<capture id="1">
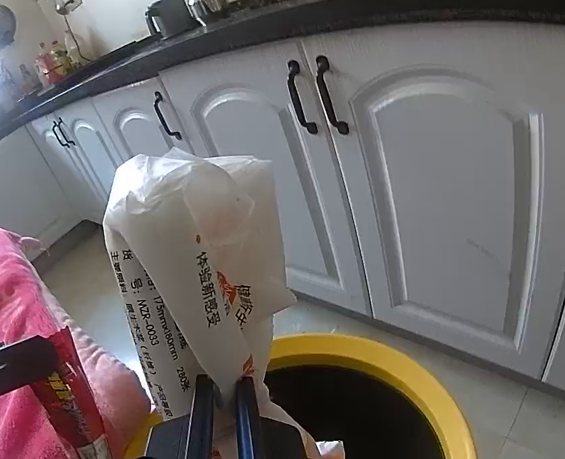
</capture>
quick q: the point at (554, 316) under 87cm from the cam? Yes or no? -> yes
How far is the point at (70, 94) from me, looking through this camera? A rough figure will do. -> 114cm
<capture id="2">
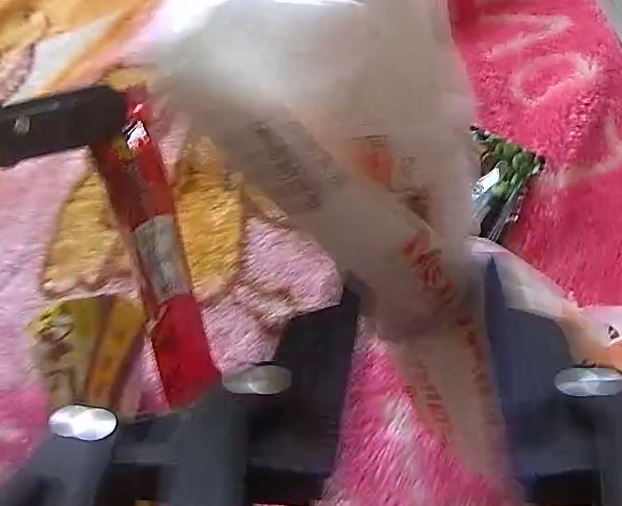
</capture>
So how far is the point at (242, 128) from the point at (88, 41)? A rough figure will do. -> 36cm
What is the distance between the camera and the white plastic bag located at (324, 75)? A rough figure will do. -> 9cm
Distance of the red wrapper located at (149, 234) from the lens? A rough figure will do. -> 19cm
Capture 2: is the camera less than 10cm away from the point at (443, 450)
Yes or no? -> no
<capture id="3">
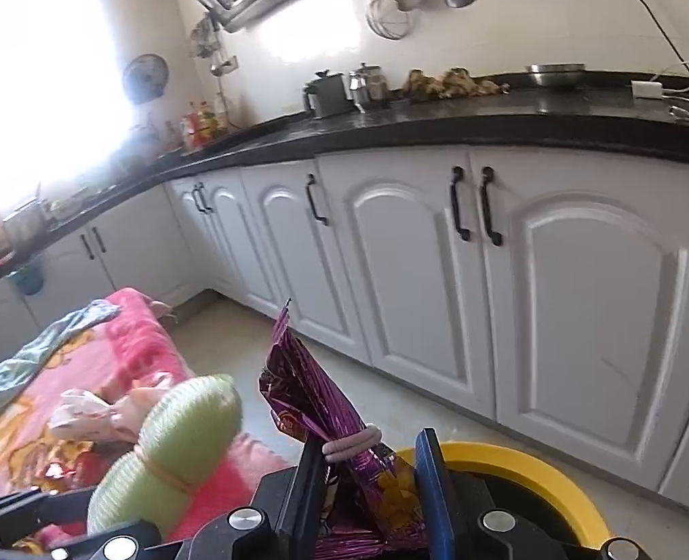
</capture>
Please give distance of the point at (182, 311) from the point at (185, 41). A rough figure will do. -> 169cm
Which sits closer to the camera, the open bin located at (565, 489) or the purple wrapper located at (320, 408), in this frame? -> the purple wrapper
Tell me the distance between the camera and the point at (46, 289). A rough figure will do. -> 151cm
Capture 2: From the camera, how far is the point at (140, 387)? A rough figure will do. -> 22cm
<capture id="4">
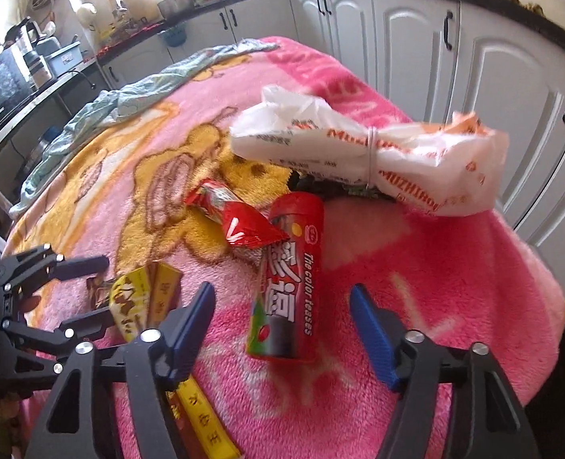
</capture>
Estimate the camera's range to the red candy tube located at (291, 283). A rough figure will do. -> 11cm
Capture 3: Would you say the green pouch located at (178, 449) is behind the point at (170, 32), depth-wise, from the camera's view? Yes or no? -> no
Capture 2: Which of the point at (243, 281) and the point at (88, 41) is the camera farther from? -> the point at (88, 41)
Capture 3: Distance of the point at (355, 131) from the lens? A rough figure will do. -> 74cm
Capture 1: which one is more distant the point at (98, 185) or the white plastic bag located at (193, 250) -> the point at (98, 185)
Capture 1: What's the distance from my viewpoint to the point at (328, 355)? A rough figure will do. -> 33cm
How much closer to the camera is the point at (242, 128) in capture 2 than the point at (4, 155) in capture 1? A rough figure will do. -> 150cm
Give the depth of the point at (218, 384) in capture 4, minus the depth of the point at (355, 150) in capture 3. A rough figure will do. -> -67cm
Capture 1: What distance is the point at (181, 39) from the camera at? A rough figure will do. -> 73cm
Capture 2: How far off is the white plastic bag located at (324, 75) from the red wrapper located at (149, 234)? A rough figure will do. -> 12cm
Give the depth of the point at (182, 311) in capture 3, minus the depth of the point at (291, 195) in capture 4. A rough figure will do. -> 184cm
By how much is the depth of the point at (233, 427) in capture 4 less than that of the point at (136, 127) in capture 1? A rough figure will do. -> 94cm
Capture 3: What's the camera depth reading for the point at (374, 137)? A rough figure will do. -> 71cm
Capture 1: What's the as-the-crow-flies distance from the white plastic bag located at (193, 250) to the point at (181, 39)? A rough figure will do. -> 75cm
